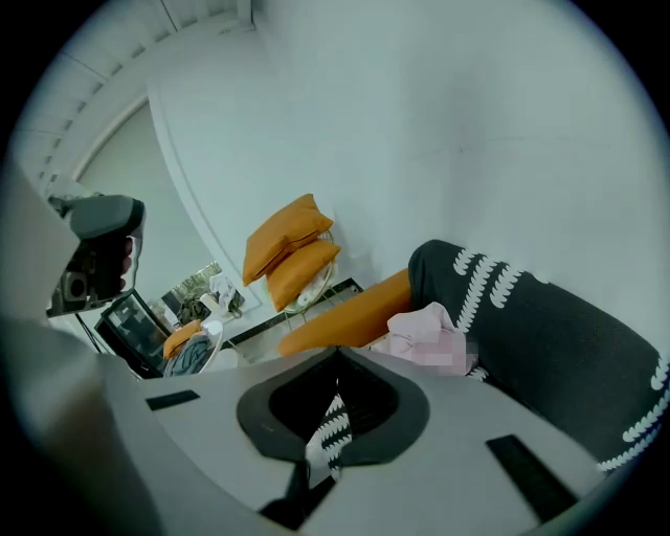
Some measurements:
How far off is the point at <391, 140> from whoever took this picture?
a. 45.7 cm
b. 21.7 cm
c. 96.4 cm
a
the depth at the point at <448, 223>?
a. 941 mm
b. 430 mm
b
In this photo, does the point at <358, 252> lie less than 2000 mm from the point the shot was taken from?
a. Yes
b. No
a
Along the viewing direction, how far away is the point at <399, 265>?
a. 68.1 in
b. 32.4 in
b
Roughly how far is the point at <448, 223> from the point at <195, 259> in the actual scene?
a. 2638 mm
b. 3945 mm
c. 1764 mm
c
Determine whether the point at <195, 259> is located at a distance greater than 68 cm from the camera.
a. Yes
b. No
a
